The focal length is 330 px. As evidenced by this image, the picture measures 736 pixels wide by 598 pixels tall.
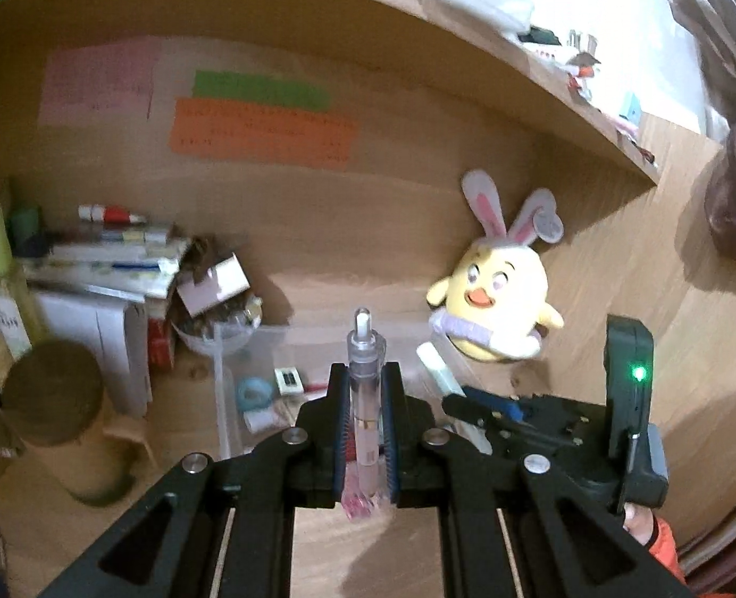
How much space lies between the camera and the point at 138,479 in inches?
7.86

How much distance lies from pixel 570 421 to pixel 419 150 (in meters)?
0.35

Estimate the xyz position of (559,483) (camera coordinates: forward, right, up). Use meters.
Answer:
(0.057, 0.044, -0.043)

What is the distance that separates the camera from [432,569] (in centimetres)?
20.7

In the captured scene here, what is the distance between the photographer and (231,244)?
36.3 centimetres

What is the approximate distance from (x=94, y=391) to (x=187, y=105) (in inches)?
10.90

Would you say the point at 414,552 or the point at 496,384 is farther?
the point at 496,384

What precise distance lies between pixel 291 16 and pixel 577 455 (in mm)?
326

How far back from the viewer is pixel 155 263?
23.5cm

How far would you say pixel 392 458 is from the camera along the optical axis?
76 millimetres

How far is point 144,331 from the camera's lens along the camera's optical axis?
25.3 cm

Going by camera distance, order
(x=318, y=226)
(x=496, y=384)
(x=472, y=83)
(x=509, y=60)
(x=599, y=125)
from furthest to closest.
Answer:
(x=496, y=384)
(x=318, y=226)
(x=472, y=83)
(x=599, y=125)
(x=509, y=60)

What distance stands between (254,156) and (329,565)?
0.40 meters

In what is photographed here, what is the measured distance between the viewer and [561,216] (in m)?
0.43

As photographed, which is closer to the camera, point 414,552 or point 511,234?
point 414,552

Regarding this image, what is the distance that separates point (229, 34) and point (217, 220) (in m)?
0.21

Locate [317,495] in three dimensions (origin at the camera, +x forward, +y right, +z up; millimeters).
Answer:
(69, -12, -48)

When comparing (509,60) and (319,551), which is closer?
(509,60)

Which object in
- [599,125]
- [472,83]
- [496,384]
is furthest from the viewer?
[496,384]

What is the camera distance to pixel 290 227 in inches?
15.12

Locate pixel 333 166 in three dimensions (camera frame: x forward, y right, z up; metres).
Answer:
(0.359, -0.040, 0.154)

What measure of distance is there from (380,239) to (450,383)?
9.69 inches

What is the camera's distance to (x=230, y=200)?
333 mm
